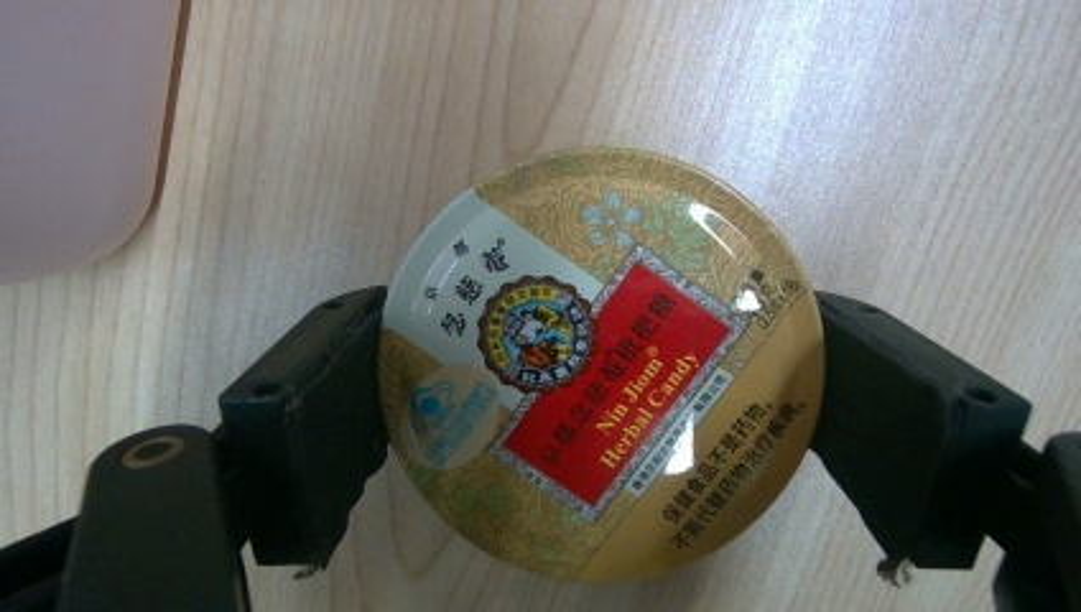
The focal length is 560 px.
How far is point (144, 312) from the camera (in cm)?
11.3
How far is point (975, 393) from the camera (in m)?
0.06
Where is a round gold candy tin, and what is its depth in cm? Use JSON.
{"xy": [602, 340], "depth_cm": 7.4}
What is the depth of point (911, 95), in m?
0.10
